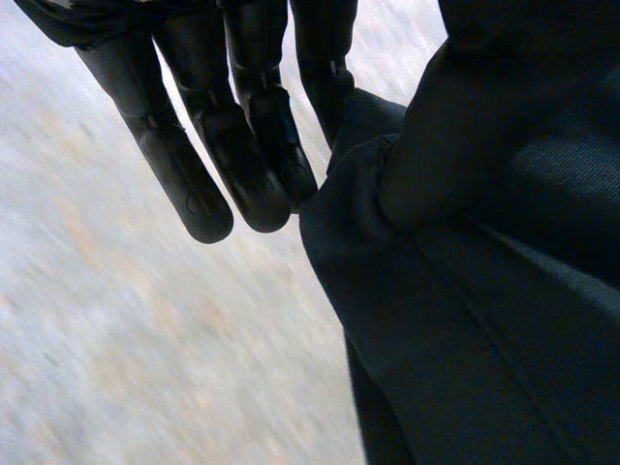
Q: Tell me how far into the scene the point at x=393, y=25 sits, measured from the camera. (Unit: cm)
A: about 67.8 cm
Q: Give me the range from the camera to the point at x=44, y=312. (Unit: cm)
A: about 47.7 cm
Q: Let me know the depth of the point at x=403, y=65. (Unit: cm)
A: about 65.6 cm
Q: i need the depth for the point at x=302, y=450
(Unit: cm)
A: about 47.6 cm
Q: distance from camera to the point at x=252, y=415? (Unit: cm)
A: about 48.0 cm
